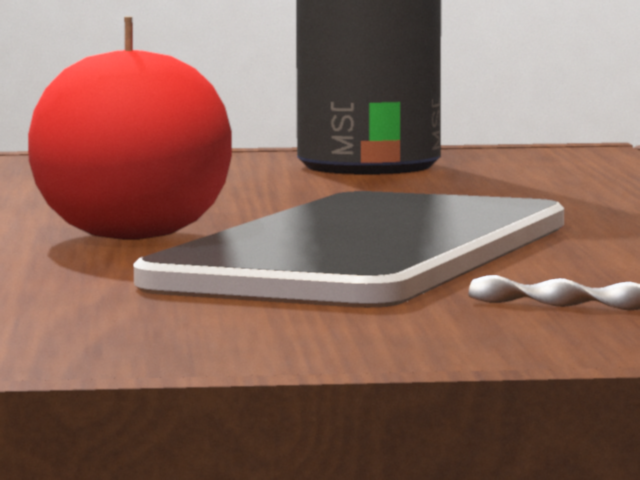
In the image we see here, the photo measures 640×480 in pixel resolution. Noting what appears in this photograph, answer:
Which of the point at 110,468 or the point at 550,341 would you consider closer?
the point at 110,468

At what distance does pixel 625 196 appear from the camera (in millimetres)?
826

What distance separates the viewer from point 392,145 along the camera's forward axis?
883mm

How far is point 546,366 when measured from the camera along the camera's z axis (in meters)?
0.545

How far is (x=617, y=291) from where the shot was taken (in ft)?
2.010

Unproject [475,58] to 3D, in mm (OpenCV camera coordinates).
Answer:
(241, -281, 3825)

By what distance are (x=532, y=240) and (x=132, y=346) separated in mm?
185

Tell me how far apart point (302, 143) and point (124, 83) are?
19.5cm

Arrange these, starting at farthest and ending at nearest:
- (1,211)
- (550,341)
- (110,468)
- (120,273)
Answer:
(1,211) → (120,273) → (550,341) → (110,468)

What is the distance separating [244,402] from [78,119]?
0.203 metres

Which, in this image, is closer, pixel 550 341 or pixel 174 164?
pixel 550 341

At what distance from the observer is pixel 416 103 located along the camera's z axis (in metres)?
0.886

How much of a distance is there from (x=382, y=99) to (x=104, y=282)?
9.55 inches

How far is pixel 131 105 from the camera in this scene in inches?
27.80

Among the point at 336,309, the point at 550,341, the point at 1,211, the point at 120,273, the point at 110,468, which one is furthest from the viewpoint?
the point at 1,211

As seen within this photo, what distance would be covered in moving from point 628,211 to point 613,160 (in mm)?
140

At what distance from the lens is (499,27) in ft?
12.467

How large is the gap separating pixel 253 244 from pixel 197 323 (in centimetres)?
7.4

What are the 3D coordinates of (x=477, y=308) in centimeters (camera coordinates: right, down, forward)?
(3.9, 1.7, 61.7)

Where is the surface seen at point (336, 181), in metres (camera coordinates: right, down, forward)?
(0.006, -0.021, 0.870)

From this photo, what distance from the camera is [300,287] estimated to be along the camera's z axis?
0.623 metres

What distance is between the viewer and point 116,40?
4113mm

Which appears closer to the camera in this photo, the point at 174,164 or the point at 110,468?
the point at 110,468
